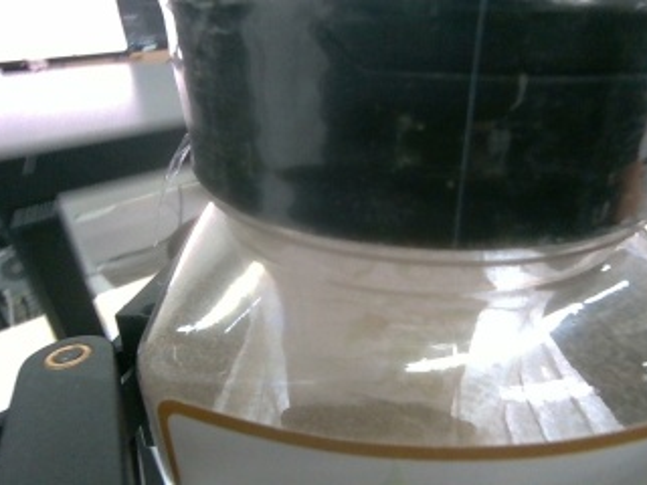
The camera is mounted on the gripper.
camera-to-point at column 17, row 57 minus camera-to-point at column 85, row 384? Tell me briefly.
1240 mm more distance.
camera-to-point at column 15, row 372 minus camera-to-point at column 96, row 380? Tell me briefly.
300 mm more distance.
camera-to-point at column 136, row 221 minus camera-to-point at column 63, row 265? Tell me briefly.
1854 mm more distance.
What's the range from the camera to the point at column 41, row 219? Tell me briefly.
It's roughly 125 mm from the lens.
What is the Euclidean distance between the point at column 15, row 372 and the point at column 41, row 219? Tell me briefly.
Somewhere around 320 mm.
